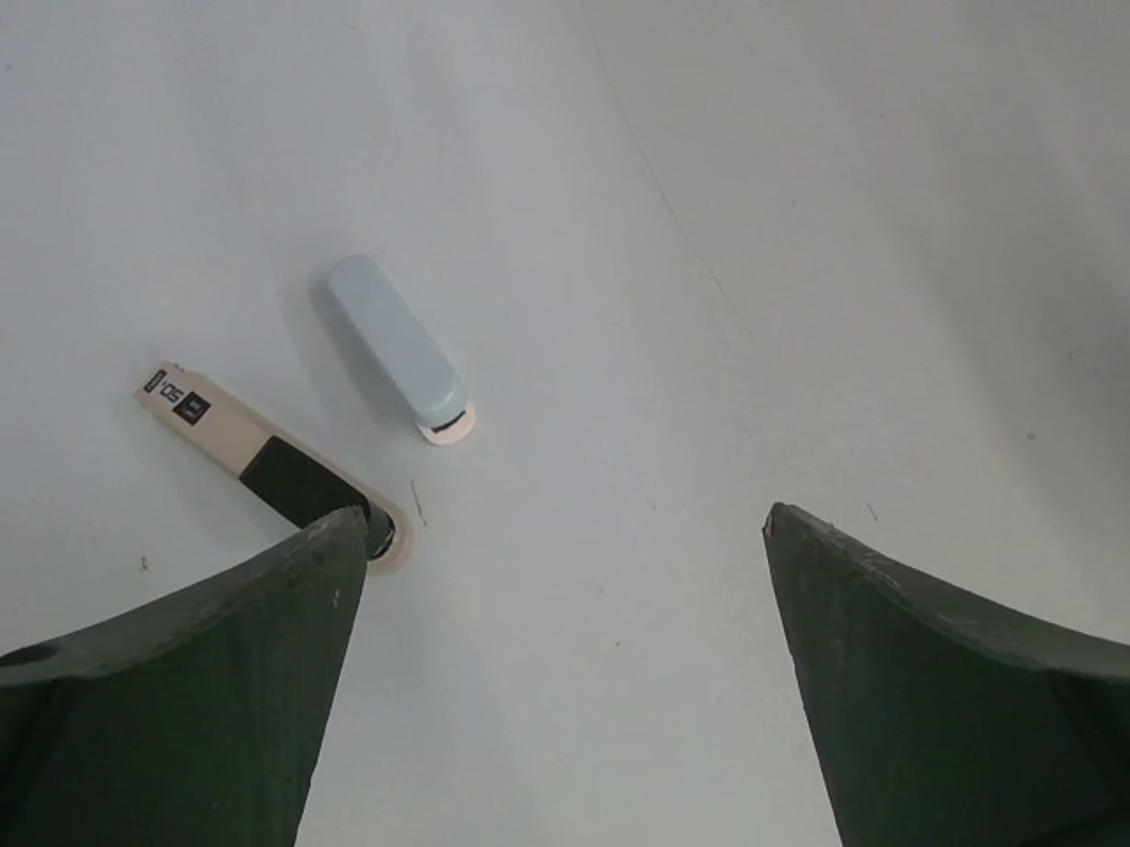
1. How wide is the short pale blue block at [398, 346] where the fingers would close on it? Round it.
About 3 centimeters
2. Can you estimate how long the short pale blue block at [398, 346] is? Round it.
About 11 centimeters
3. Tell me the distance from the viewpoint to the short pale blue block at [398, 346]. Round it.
About 34 centimeters
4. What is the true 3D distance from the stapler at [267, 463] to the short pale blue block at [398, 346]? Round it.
About 8 centimeters
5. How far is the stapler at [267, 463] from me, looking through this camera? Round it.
About 30 centimeters
